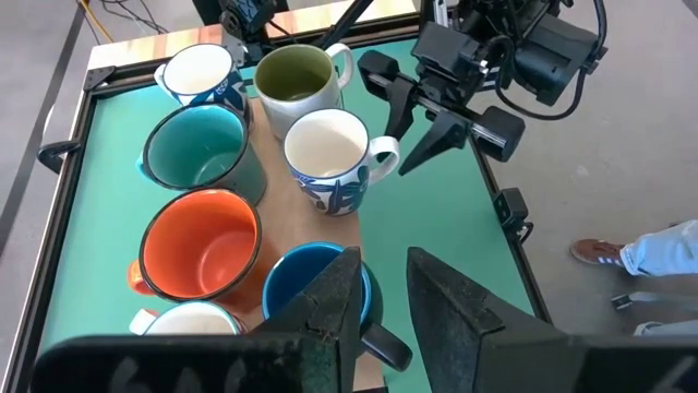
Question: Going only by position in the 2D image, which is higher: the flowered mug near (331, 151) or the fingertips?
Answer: the flowered mug near (331, 151)

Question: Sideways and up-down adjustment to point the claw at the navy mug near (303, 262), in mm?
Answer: 53 millimeters to the left, 102 millimeters down

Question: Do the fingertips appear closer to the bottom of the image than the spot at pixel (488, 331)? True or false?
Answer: false

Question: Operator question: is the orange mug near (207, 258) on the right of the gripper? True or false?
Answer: false

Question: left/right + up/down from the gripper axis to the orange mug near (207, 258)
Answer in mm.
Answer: 174 millimeters to the left, 142 millimeters down

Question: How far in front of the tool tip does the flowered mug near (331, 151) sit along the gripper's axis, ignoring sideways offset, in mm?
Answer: 247 millimeters

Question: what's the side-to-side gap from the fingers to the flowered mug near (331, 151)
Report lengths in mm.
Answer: 32 millimeters to the left

